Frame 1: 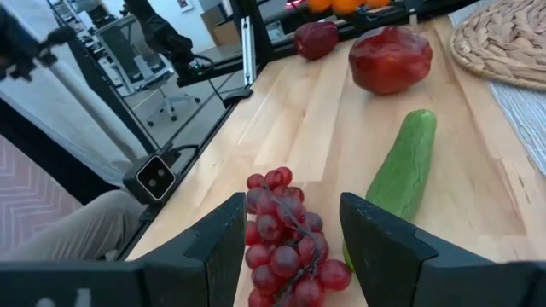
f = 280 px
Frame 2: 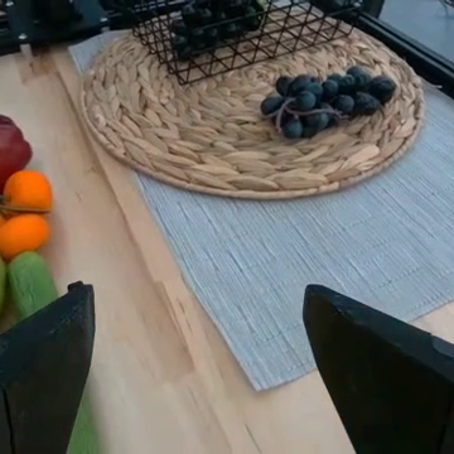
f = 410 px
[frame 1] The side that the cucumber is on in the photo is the right.
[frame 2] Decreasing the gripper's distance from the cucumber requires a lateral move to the left.
